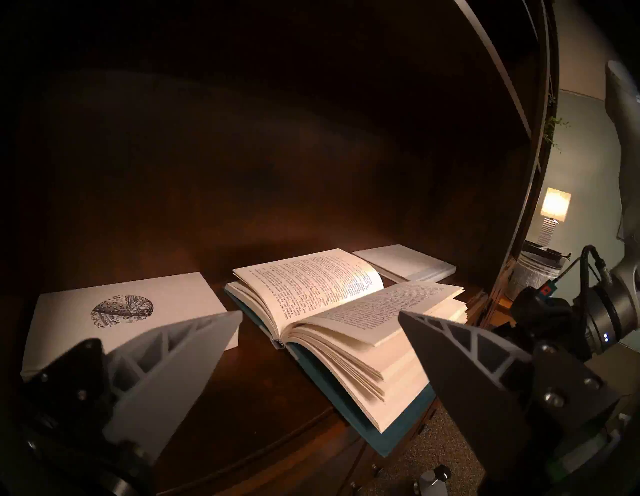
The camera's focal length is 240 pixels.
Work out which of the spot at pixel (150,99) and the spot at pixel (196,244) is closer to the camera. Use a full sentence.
Of the spot at pixel (150,99) and the spot at pixel (196,244), the camera is closer to the spot at pixel (150,99).
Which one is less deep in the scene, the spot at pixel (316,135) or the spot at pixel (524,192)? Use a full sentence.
Comparing the spot at pixel (316,135) and the spot at pixel (524,192), the smaller distance from the camera belongs to the spot at pixel (316,135).
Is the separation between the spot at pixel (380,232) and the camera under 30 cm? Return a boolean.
False
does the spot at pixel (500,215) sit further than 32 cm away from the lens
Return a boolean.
True
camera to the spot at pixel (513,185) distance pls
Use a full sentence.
The camera is separated from the spot at pixel (513,185) by 53.3 cm.
